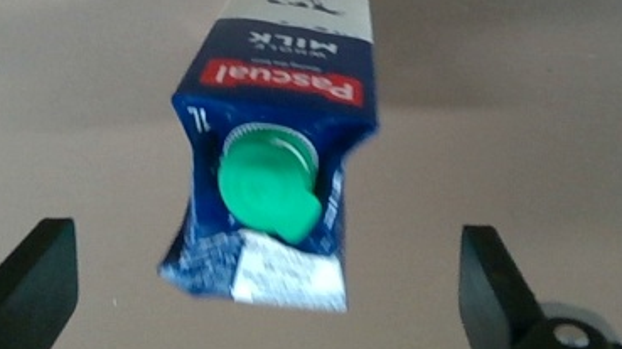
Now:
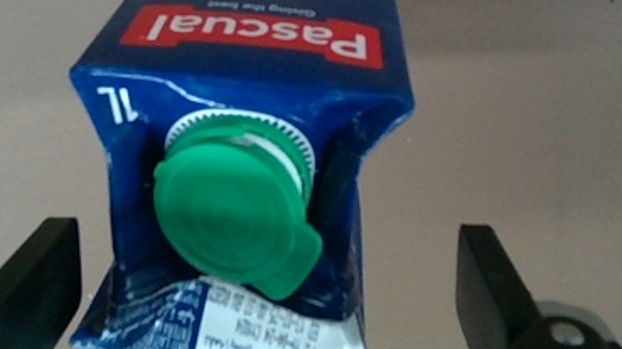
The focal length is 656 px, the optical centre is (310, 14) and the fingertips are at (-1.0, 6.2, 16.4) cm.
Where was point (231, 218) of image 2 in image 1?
[265, 190]
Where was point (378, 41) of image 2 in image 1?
[360, 88]
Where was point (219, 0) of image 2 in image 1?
[258, 58]
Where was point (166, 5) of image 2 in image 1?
[224, 59]
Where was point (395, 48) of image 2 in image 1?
[370, 93]
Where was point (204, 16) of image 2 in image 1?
[250, 67]
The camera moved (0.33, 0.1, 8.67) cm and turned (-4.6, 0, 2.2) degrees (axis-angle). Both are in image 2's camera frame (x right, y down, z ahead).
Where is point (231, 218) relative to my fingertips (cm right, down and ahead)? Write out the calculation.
In image 1: (265, 190)
Lens distortion: small
With the camera's turn undone = (265, 190) rotated by (4.6, 0, -2.2) degrees = (271, 136)
Shift in y = 136 - 218 = -82 px
Pixels from centre = 136 - 14 = 122 px
Depth = (focal length * move down - pixels from centre * move ahead) / shift = (656 * 0.1 - 122 * 8.67) / (-82) = (65.6 - 1057.74) / (-82) = -992.14 / (-82) = 12.1 cm
Right of the camera = (x - centre x) * depth / focal length = (231 - 310) * 12.1 / 656 = -1.5 cm
Down from the camera = (y - centre y) * depth / focal length = (218 - 14) * 12.1 / 656 = 3.8 cm
From the fingertips = (right, down, depth) - fingertips = (-1.5, 3.8, 12.1) - (-1.0, 6.2, 16.4) = (-0.5, -2.4, -4.3) cm
If I closed now, would that point be between the fingertips? no
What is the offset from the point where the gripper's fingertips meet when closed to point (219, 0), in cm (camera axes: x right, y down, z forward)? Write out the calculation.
In image 1: (258, 58)
Lens distortion: small
With the camera's turn undone = (258, 58) rotated by (4.6, 0, -2.2) degrees = (259, 7)
Shift in x = 259 - 219 = 40 px
Pixels from centre = 259 - 310 = -51 px
Depth = (focal length * move right - pixels from centre * move ahead) / shift = (656 * 0.33 - (-51) * 8.67) / 40 = (216.48 - (-442.17)) / 40 = 658.65 / 40 = 16.5 cm
Right of the camera = (x - centre x) * depth / focal length = (219 - 310) * 16.5 / 656 = -2.3 cm
Down from the camera = (y - centre y) * depth / focal length = (0 - 14) * 16.5 / 656 = -0.4 cm
From the fingertips = (right, down, depth) - fingertips = (-2.3, -0.4, 16.5) - (-1.0, 6.2, 16.4) = (-1.3, -6.6, 0.1) cm
If I closed now, would that point be between the fingertips? no
